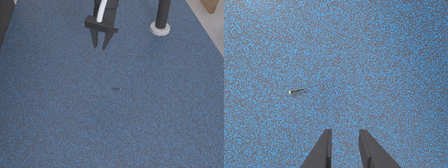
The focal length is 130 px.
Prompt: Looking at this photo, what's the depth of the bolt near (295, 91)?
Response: Depth: 247 millimeters.

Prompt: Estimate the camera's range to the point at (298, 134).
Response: Estimated at 256 millimeters.

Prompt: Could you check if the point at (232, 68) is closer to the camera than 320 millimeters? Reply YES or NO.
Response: YES

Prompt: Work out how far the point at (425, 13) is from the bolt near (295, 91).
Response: About 297 millimeters apart.

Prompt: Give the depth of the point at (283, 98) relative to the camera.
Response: Estimated at 250 millimeters.

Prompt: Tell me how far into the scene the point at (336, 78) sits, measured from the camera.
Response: About 258 millimeters from the camera.

